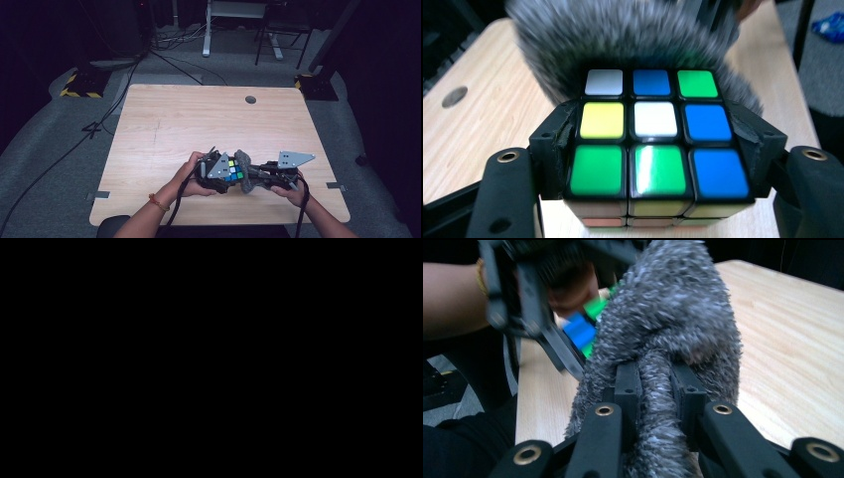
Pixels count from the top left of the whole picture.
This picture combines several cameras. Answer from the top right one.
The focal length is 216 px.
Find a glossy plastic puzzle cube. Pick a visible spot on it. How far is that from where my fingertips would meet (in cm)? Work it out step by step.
Where the fingertips would meet: pixel (652, 131), depth ≈ 11.2 cm
Glossy plastic puzzle cube: pixel (656, 134), depth ≈ 8.5 cm
Forward = object depth − fingertip depth = 8.5 − 11.2 = -2.7 cm
Right of the fingertips ≈ -0.1 cm
Down from the fingertips ≈ 0.0 cm
Distance = √(forward² + right² + down²) = √((-2.7)² + (-0.1)² + 0.0²) = 2.7 cm
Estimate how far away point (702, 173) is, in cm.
7.4
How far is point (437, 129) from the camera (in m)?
0.337
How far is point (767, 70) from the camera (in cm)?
24.1
